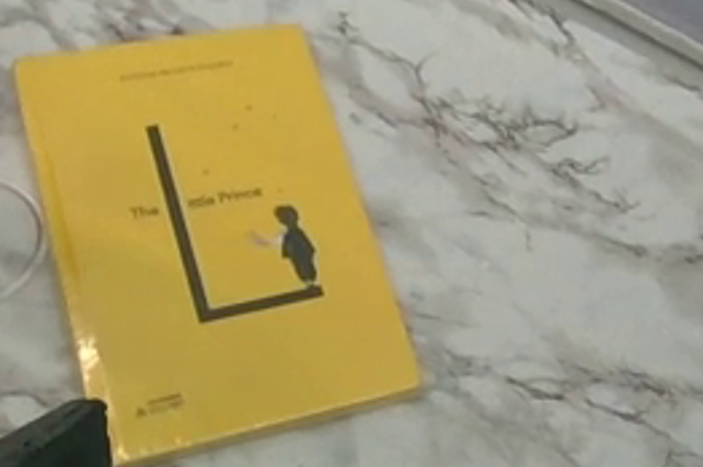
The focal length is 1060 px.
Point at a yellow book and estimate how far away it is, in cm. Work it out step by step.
Position in the image: (229, 293)
Edge pixels: (57, 267), (354, 192)
Span in the image = √((354 - 57)² + (267 - 192)²) = 306 px
True span ≈ 14.5 cm
Depth = focal length × true span / span in the image = 1060 × 14.5 / 306 = 50.2 cm
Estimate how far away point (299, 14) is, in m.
0.594
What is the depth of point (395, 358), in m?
0.506
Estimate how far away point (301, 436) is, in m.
0.491
